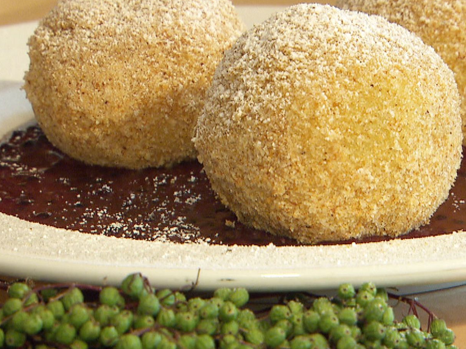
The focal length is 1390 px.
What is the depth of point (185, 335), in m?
0.284
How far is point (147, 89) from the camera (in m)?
0.386
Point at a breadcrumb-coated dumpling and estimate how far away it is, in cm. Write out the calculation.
Position in the image: (330, 126)
Opposite edges: (199, 117), (460, 136)
Apparent size = sqrt((460 - 199)^2 + (136 - 117)^2) = 262 px
True size ≈ 6.4 cm
Distance from the camera = focal length * true size / apparent size = 1390 * 6.4 / 262 = 34.0 cm
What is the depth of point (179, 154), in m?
0.398
